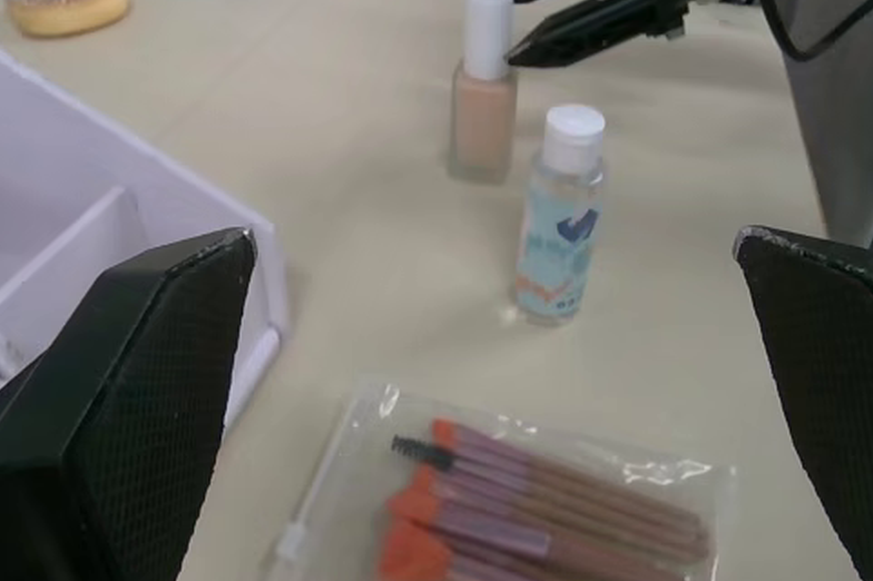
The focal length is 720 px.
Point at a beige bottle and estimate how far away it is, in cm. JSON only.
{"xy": [483, 84], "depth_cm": 37.7}
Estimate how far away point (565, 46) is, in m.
0.37
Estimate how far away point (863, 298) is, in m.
0.07
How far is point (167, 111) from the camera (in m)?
0.49
